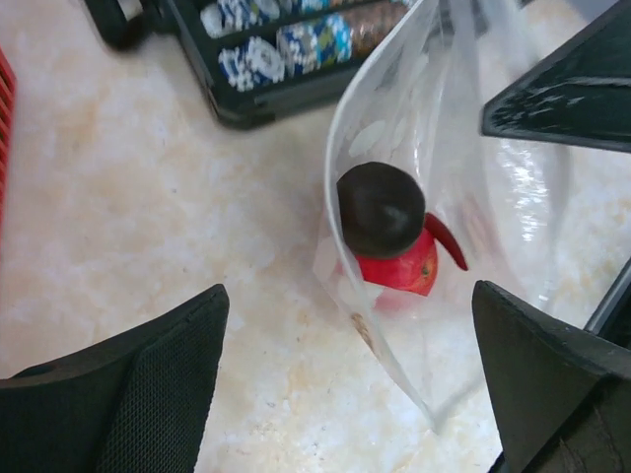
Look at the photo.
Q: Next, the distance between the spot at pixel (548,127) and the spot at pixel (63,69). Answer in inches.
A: 15.1 in
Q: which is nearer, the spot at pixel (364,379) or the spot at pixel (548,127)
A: the spot at pixel (548,127)
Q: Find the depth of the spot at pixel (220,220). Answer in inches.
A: 14.4 in
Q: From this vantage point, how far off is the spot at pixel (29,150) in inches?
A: 13.9 in
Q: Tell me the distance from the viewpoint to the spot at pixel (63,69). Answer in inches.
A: 14.8 in
